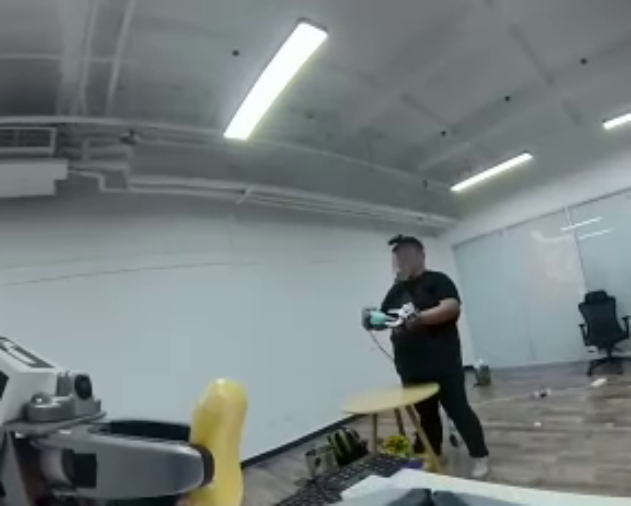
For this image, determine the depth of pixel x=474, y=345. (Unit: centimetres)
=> 510.5 cm
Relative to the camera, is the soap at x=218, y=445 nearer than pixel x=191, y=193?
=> yep
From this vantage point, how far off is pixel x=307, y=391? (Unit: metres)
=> 3.700 m
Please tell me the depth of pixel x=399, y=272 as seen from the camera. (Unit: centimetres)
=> 209.3 cm
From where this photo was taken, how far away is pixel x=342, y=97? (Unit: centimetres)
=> 374.4 cm
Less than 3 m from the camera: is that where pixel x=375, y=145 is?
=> nope
